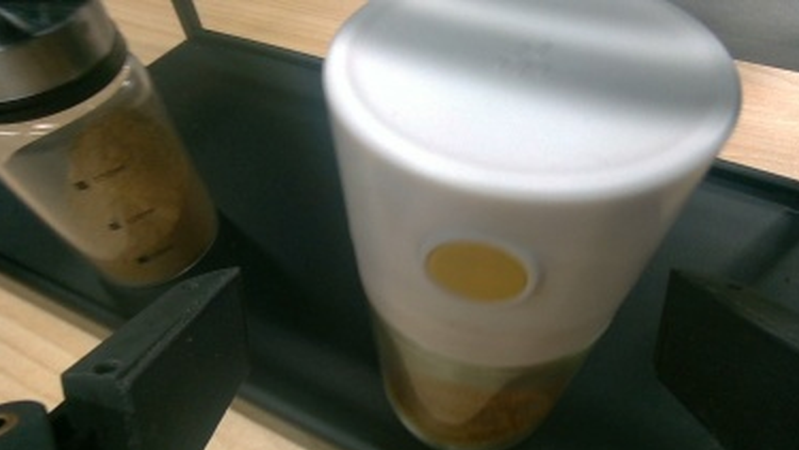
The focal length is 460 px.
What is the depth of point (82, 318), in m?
0.18
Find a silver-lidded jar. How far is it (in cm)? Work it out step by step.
Position in the image: (88, 161)
Opposite edges: (4, 182), (152, 81)
Size in pixels = √((152 - 4)² + (182 - 81)²) = 179 px
Physical size ≈ 5.0 cm
Distance from the camera = focal length · physical size / size in pixels = 460 · 5.0 / 179 = 12.8 cm
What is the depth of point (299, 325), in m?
0.17
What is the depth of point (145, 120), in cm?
14.1
